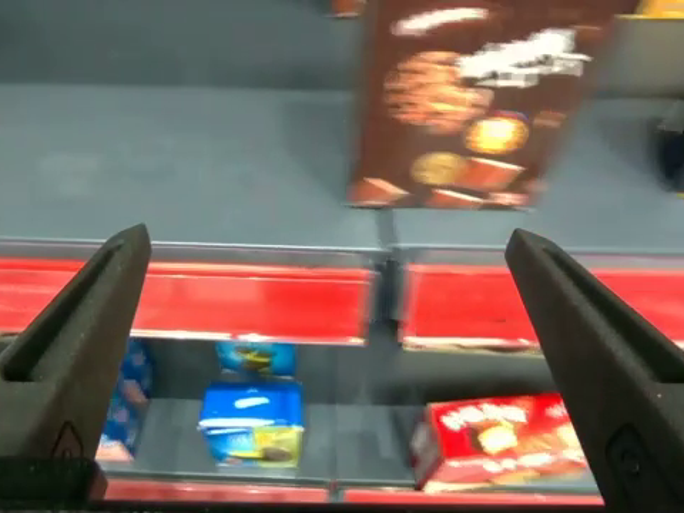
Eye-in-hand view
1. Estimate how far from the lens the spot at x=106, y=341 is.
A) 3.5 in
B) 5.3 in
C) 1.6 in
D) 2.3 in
A)
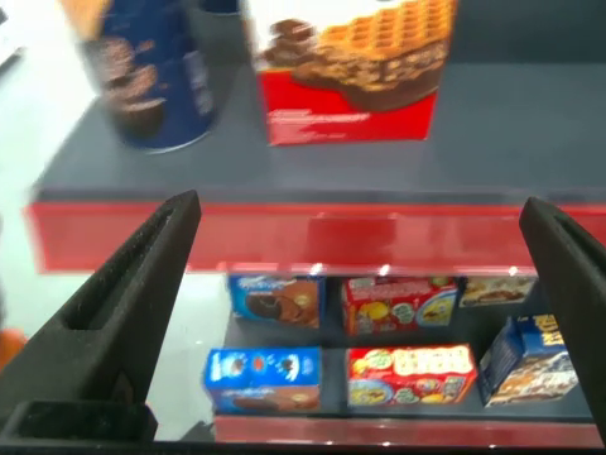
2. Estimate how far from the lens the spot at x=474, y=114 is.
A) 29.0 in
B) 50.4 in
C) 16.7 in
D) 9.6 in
D)
